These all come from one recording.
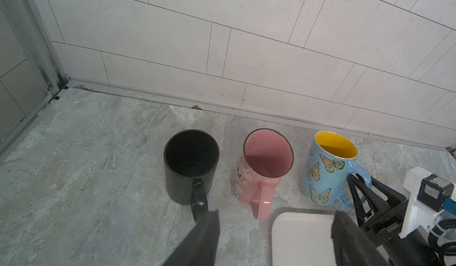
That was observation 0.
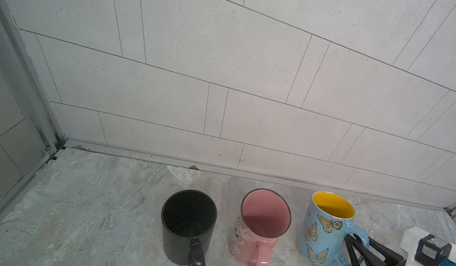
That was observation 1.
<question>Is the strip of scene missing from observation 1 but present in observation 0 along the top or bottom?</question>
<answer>bottom</answer>
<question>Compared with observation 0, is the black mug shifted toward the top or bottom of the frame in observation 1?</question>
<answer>bottom</answer>
